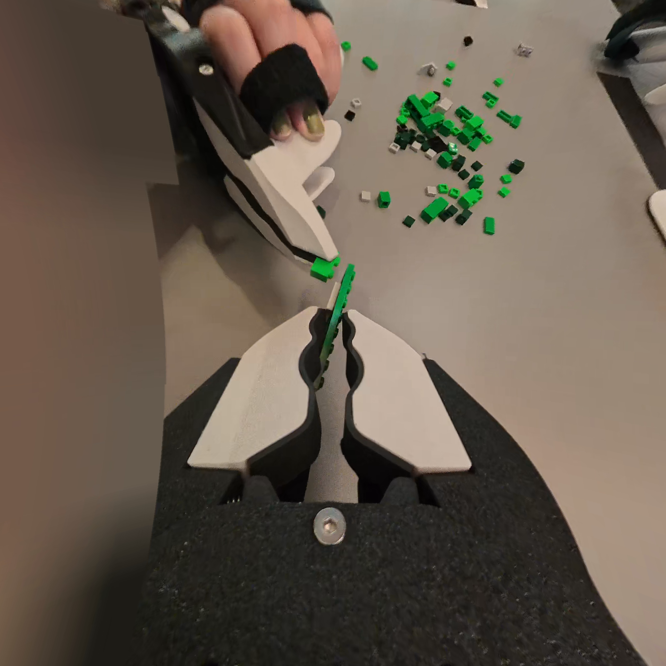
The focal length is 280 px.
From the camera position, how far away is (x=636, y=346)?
235mm

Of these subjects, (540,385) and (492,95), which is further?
(492,95)

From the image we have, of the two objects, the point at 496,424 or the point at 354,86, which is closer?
the point at 496,424

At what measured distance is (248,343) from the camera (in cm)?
18.5

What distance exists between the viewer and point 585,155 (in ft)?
0.982

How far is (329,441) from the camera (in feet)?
0.575

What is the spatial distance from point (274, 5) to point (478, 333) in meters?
0.223

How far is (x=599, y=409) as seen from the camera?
21.2cm

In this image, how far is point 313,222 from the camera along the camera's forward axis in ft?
0.443

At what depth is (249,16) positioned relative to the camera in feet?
0.431

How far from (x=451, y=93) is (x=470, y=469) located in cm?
37.9

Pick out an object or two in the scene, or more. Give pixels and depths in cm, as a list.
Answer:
- grey table [504,324]: 22.2 cm
- thin green studded plate [344,284]: 14.0 cm
- small bright green brick [322,270]: 14.6 cm

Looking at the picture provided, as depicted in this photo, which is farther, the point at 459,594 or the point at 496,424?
the point at 496,424

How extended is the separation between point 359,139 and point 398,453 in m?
0.279

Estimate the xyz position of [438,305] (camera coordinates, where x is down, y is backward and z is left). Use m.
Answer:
(-0.022, -0.217, -0.082)

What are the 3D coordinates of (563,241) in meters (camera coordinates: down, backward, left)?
(-0.085, -0.258, -0.213)

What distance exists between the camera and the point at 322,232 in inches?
5.43
